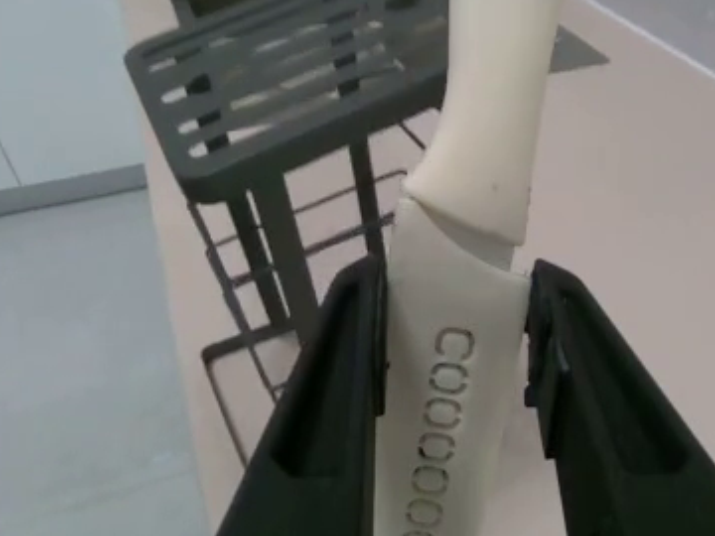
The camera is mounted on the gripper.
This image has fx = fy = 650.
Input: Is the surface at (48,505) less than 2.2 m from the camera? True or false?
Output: true
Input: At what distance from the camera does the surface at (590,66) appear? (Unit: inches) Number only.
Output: 24.8
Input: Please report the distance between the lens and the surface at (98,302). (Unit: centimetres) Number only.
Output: 151.3
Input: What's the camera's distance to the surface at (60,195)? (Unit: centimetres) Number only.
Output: 167.9
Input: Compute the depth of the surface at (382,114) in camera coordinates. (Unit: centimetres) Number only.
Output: 20.7
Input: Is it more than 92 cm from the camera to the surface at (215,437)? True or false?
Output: false
